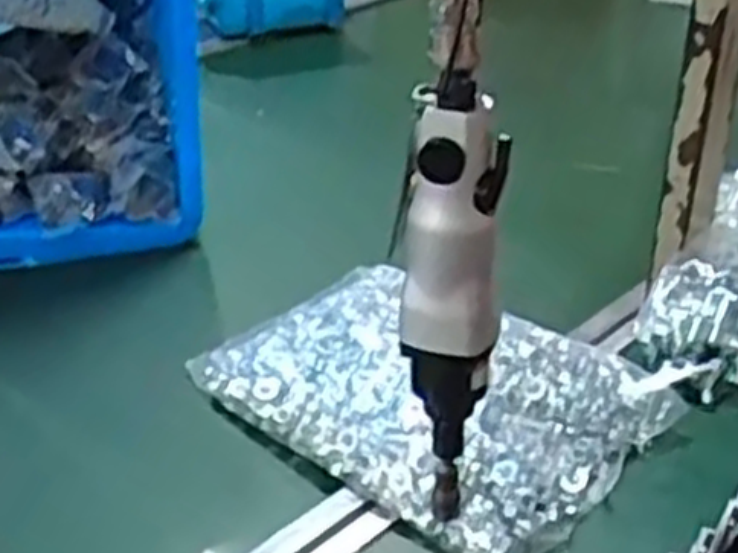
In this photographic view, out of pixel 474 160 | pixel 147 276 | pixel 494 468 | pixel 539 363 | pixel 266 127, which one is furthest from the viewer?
pixel 266 127

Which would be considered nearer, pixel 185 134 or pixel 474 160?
pixel 474 160

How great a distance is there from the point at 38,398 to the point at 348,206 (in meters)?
0.650

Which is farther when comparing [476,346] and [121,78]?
[121,78]

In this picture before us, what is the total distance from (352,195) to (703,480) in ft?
2.308

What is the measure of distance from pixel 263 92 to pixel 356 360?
1.956 feet

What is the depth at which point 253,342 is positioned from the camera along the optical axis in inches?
31.47

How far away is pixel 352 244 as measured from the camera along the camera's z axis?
1.395m

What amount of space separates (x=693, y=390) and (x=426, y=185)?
325 mm

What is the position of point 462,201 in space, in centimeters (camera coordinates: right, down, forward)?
(4.5, -3.6, 55.1)

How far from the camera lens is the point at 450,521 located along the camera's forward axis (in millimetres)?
654

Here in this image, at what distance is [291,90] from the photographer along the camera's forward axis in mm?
1288

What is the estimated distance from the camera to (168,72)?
947mm

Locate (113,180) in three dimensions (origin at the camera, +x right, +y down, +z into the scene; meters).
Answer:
(-0.206, -0.078, 0.944)

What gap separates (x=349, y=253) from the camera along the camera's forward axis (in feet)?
4.607

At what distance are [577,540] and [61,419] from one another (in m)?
0.329

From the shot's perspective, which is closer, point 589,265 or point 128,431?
point 128,431

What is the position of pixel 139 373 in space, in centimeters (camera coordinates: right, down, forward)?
(-15.5, 6.6, 78.6)

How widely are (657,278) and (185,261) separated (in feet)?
1.225

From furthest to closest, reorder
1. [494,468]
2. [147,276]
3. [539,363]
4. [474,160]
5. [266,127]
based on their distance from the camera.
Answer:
1. [266,127]
2. [147,276]
3. [539,363]
4. [494,468]
5. [474,160]

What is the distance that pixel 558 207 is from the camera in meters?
0.994

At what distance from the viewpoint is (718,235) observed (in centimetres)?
84.9

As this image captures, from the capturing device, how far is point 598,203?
40.82 inches
